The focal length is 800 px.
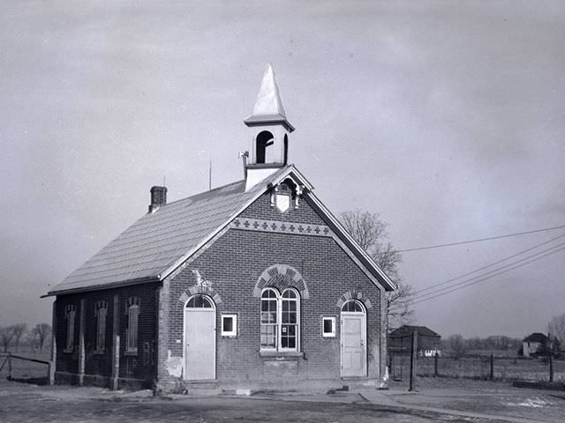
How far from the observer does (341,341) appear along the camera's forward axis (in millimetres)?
29297

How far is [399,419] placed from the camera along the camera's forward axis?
62.5 ft

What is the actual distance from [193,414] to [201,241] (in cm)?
810

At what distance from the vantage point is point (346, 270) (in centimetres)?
2995

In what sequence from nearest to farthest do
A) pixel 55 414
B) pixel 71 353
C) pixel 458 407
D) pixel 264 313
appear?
pixel 55 414
pixel 458 407
pixel 264 313
pixel 71 353

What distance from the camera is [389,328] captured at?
2018 inches

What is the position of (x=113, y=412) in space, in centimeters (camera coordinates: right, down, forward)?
(-420, 501, 1989)

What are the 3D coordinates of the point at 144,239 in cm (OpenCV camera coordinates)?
(-565, 114, 3275)

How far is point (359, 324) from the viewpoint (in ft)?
98.7

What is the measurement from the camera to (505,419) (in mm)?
19953

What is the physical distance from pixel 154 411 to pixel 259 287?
8325 millimetres

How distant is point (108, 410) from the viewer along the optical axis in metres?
20.6

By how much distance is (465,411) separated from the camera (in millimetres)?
21906

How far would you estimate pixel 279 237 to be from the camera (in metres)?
28.5

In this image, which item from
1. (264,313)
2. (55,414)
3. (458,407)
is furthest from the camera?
(264,313)

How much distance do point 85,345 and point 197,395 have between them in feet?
26.7

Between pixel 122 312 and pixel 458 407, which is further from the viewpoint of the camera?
pixel 122 312

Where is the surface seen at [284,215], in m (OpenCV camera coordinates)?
(0.08, 0.14, 28.83)

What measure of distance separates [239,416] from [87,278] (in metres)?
15.8

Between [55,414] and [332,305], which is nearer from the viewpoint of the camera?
[55,414]

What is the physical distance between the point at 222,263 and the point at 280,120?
6184 millimetres

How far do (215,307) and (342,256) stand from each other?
18.9ft

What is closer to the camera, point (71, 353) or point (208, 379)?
point (208, 379)
